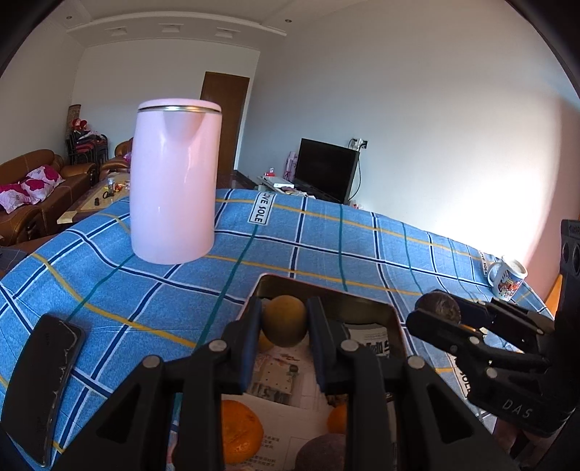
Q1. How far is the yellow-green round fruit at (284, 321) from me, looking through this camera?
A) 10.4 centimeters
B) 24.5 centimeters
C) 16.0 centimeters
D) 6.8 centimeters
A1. A

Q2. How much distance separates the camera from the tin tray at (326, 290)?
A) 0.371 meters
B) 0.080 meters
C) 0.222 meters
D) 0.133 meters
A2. C

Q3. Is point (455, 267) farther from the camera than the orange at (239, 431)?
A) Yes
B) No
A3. A

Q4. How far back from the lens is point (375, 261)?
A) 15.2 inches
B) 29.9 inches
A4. A

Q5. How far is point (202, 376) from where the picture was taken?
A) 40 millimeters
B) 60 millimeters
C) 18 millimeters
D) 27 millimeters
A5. B

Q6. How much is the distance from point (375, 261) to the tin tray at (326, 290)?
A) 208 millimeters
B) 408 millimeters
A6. A

